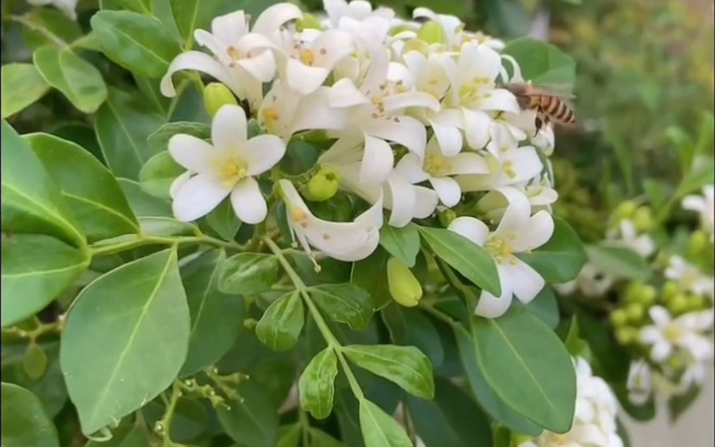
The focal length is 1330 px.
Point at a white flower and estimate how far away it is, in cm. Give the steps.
Position in the image: (237, 51)
Edge pixels: (162, 91), (301, 14)
Size in pixels = sqrt((301 - 162)**2 + (91 - 14)**2) = 159 px
Actual size ~ 2.5 cm
Distance = focal length * actual size / size in pixels = 1330 * 2.5 / 159 = 20.9 cm
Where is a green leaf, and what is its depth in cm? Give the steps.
Position in the image: (124, 340)
Edge pixels: (83, 431), (167, 249)
Size in pixels = sqrt((167 - 83)**2 + (431 - 249)**2) = 200 px
Actual size ~ 2.9 cm
Distance = focal length * actual size / size in pixels = 1330 * 2.9 / 200 = 19.3 cm
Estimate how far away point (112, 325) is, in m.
0.197
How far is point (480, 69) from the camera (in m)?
0.221
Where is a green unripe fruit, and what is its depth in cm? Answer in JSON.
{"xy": [402, 284], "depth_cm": 21.9}
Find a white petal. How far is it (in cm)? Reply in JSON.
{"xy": [198, 197], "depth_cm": 20.3}
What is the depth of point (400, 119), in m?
0.208
